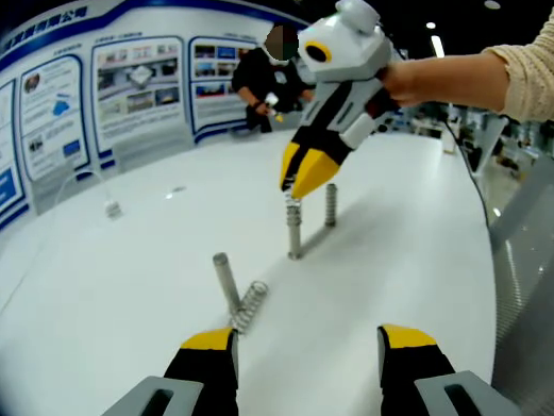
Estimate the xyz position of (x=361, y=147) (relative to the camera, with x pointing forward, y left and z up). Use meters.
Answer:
(0.823, -0.324, 0.244)

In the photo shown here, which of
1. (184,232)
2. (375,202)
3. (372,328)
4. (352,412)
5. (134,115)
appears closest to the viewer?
(352,412)

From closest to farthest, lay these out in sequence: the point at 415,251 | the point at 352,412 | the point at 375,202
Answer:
the point at 352,412 → the point at 415,251 → the point at 375,202

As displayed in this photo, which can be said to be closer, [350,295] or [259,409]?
[259,409]

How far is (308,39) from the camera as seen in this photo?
0.156 m

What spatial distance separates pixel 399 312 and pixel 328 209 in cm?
16.0

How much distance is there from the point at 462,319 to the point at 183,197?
1.616ft

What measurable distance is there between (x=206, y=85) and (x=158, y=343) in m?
2.466

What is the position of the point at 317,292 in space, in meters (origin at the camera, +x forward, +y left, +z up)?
(0.191, -0.036, -0.076)

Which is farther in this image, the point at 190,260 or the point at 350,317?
the point at 190,260

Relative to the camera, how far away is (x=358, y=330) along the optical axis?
0.147 m

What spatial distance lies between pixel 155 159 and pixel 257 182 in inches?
30.65

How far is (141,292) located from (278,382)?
17.2cm

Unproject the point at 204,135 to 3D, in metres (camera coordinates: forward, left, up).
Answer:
(2.248, 0.784, 0.774)

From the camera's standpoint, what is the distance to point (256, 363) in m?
0.132

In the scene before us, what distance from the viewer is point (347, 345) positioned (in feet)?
0.448

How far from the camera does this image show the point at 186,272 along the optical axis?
22.9 cm

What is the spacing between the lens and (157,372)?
0.392ft

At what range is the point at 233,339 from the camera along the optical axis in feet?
0.301

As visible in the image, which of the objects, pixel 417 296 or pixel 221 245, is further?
pixel 221 245

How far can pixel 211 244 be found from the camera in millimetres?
279

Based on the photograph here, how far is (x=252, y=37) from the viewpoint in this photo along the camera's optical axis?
2.205 meters

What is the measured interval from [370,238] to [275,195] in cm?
19.9
